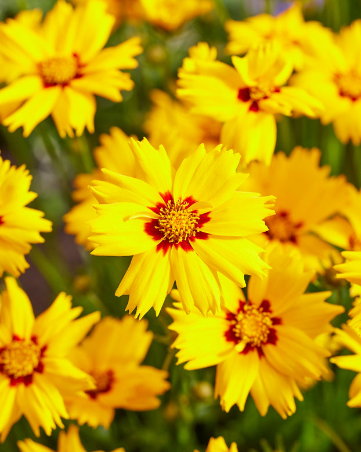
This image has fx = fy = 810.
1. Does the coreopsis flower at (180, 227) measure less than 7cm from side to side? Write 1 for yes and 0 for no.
1
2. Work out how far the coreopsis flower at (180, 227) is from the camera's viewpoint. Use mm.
220mm
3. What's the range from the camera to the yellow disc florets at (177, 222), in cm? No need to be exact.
22cm
